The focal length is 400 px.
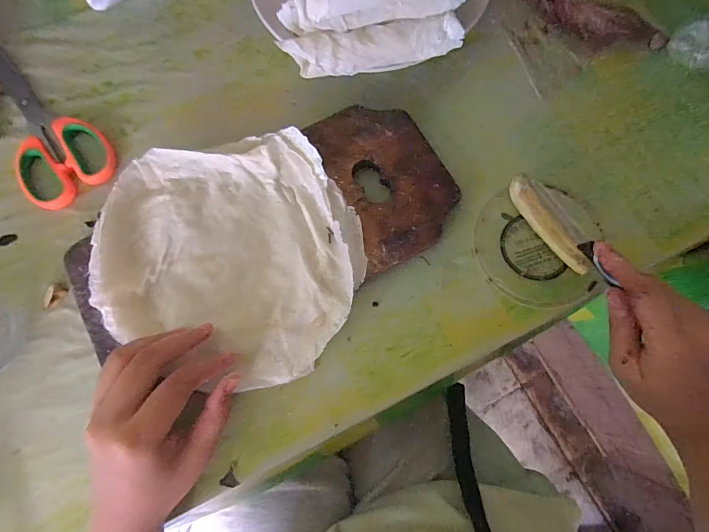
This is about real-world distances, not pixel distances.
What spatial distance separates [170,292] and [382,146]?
0.670ft

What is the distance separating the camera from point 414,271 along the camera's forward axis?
31.9 centimetres

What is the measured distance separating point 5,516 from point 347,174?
1.148 ft

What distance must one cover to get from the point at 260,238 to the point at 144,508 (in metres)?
0.192

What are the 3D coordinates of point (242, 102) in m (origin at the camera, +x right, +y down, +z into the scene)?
(-0.102, -0.150, 0.364)

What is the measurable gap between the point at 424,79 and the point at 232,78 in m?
0.177

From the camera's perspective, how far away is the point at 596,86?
14.19 inches

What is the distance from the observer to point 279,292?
0.301m

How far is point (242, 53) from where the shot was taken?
0.379 m

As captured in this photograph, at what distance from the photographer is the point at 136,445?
0.228m

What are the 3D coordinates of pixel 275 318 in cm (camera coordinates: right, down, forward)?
(-5.9, 3.9, 29.7)

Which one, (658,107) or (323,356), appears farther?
(658,107)

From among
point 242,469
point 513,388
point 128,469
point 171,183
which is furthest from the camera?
point 513,388

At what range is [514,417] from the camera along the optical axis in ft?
3.288

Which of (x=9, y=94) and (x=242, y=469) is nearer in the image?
(x=242, y=469)

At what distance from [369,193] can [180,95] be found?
20.2 cm

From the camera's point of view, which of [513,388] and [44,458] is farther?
[513,388]

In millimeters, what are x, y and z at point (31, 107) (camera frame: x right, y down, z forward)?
(-289, -142, 357)

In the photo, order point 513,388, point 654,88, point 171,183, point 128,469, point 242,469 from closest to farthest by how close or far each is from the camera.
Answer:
point 128,469, point 242,469, point 171,183, point 654,88, point 513,388

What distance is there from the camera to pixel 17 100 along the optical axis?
14.03 inches

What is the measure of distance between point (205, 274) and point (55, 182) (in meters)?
0.162

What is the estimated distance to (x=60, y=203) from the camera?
0.337 m

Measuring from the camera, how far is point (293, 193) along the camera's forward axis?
1.049 feet
